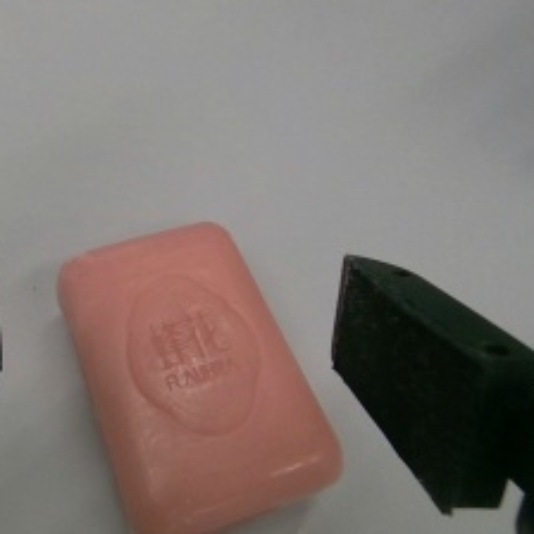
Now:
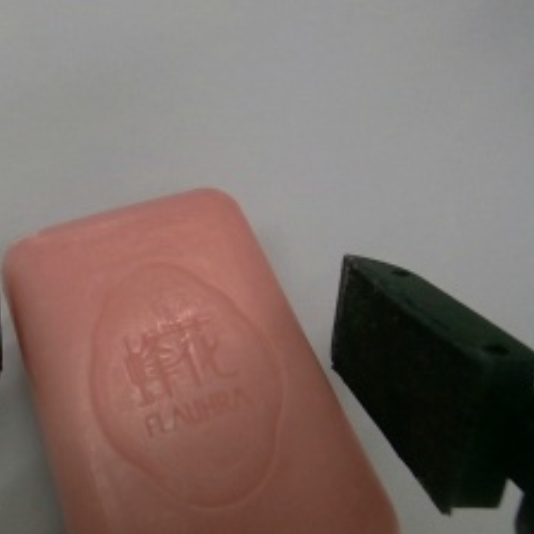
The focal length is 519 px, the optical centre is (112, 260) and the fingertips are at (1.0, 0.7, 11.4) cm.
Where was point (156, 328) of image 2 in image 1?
[172, 319]
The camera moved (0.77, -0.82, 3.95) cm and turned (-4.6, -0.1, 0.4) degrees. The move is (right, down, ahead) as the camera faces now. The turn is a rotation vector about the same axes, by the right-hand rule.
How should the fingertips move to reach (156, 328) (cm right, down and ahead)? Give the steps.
Same point in image 1: (172, 319)
Lens distortion: small
With the camera's turn undone = (172, 319) rotated by (4.6, 0.1, -0.4) degrees = (173, 277)
Parallax in y = 277 - 328 = -51 px
Pixels from centre = 277 - 260 = 17 px
Depth = (focal length · move down - pixels from centre · move ahead) / parallax = (519 · (-0.82) - 17 · 3.95) / (-51) = (-425.58 - 67.15) / (-51) = -492.73 / (-51) = 9.7 cm
Right of the camera = (x - centre x) · depth / focal length = (156 - 112) · 9.7 / 519 = 0.8 cm
Down from the camera = (y - centre y) · depth / focal length = (328 - 260) · 9.7 / 519 = 1.3 cm
From the fingertips = (right, down, depth) - fingertips = (0.8, 1.3, 9.7) - (1.0, 0.7, 11.4) = (-0.2, 0.6, -1.7) cm
Between the fingers? yes
